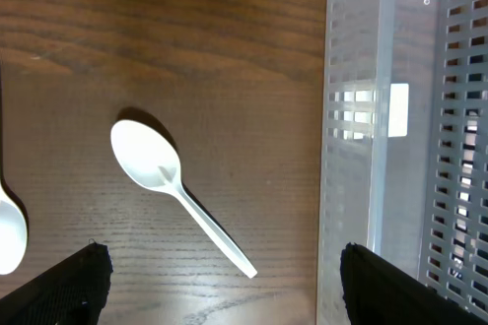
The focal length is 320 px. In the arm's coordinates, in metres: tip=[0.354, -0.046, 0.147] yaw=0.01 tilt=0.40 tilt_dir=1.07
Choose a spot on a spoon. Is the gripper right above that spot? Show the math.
Spoon: at (146, 156)
Spot straight below the gripper: (180, 170)
Offset right in the image: about -0.025 m
Offset up in the image: about 0.012 m
Image right, in the arm's axes = (cos(yaw), sin(yaw)) = (cos(0.01), sin(0.01)) = (1.000, 0.010)
Image up, in the arm's axes = (-sin(yaw), cos(yaw)) = (-0.010, 1.000)
Move = offset right * image right + offset up * image up = -0.025 * (1.000, 0.010) + 0.012 * (-0.010, 1.000) = (-0.025, 0.012) m
Target = tip + move = (0.354, -0.046) + (-0.025, 0.012) = (0.329, -0.034) m
Distance to move = sqrt((-0.025)^2 + 0.012^2) = 0.028 m
Lined up (within 0.02 m)? 0.028 >= 0.02, so no
